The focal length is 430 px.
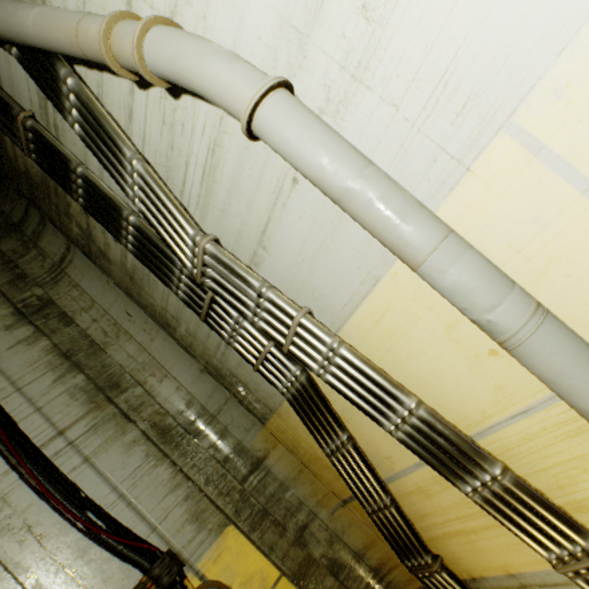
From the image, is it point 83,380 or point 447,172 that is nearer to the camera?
point 447,172

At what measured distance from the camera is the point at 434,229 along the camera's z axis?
1.74 metres

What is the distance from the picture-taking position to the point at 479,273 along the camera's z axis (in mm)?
1686

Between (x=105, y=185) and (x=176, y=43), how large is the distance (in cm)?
184

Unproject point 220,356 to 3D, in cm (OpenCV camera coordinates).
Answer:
(-66, 57, 406)

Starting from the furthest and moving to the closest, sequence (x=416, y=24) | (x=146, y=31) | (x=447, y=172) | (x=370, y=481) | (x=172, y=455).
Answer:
1. (x=172, y=455)
2. (x=370, y=481)
3. (x=146, y=31)
4. (x=447, y=172)
5. (x=416, y=24)

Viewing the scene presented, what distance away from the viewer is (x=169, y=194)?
302 cm

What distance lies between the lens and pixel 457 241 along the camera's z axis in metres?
1.73

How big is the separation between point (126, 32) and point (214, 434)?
351cm

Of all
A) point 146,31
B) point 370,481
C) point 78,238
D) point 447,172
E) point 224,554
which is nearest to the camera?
point 447,172

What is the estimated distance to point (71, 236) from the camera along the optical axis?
185 inches

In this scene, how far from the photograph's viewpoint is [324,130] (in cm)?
187

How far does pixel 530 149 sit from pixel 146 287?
3.57 metres

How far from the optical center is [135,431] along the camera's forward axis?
4.31m

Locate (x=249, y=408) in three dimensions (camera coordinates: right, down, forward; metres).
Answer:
(-0.41, 1.11, 4.26)

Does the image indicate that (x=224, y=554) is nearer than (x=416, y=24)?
No

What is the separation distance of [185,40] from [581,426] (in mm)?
2670

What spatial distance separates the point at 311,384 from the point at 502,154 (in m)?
2.13

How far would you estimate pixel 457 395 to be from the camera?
2422 mm

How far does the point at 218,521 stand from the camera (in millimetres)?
4080

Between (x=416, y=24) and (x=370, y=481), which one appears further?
(x=370, y=481)

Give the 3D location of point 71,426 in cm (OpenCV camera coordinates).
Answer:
(-199, 120, 419)

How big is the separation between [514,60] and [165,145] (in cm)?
221
